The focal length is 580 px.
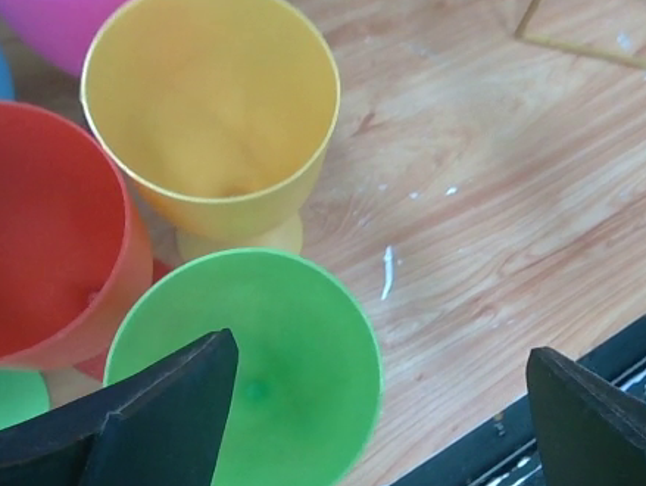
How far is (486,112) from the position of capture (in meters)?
0.395

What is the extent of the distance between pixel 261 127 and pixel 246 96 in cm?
1.8

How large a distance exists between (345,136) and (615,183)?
195 millimetres

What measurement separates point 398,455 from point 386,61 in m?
0.258

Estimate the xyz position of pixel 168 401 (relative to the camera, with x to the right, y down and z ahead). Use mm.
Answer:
(-28, 29, 107)

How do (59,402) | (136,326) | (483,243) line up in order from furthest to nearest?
(483,243) → (59,402) → (136,326)

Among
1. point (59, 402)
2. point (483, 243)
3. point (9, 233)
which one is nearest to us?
point (9, 233)

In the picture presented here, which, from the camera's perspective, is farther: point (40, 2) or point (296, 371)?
point (296, 371)

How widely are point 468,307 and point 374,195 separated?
0.307 ft

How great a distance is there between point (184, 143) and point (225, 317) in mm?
93

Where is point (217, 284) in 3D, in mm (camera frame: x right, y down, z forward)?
(-36, 15, 203)

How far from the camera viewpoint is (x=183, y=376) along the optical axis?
115 millimetres

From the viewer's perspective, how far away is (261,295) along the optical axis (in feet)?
0.716

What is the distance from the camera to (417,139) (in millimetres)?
385

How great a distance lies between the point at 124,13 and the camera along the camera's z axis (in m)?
0.204

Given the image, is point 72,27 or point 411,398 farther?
point 411,398

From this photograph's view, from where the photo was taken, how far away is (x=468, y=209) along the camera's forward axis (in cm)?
37.5

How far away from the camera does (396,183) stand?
375 millimetres

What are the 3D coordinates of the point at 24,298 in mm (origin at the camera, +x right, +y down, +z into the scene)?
(-127, 24, 258)

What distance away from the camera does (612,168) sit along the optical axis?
0.394 meters

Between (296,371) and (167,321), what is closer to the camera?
(167,321)

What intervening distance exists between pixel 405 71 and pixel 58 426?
1.164ft

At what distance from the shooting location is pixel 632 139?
402mm
